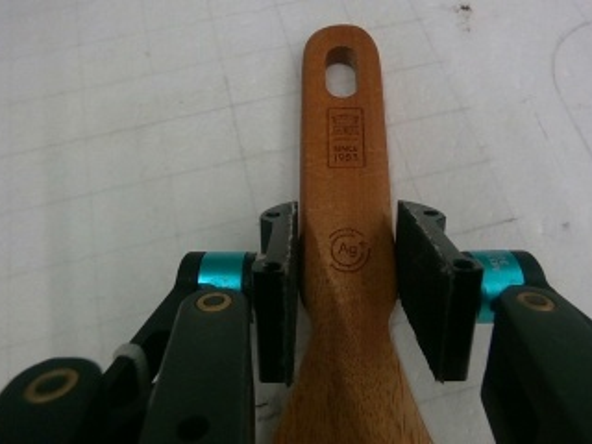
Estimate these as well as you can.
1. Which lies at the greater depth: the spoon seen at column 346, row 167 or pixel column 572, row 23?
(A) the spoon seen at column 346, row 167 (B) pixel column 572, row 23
B
